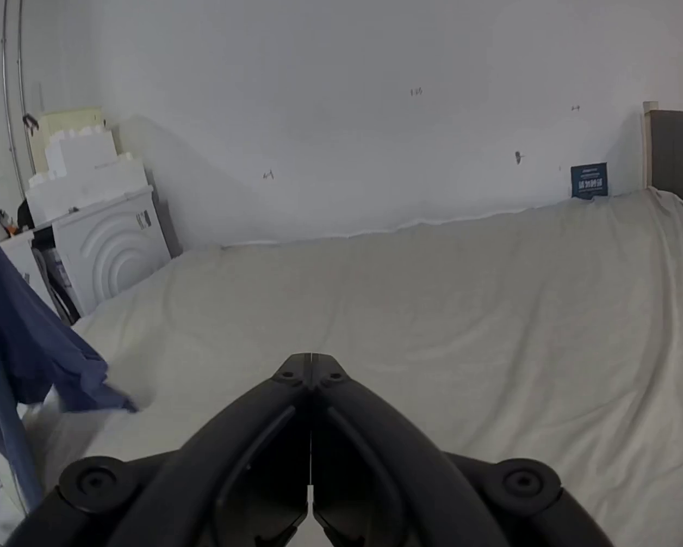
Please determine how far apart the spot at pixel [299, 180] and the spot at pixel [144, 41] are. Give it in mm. That's roughly 1120 mm.
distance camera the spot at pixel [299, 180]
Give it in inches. It's 46.5 in away.
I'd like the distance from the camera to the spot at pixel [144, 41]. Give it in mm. Roughly 1006 mm from the viewpoint.
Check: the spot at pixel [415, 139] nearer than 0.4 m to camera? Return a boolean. False
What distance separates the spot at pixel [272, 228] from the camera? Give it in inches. 51.4 in from the camera.
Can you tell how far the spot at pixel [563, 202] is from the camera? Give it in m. 0.915 m from the camera.
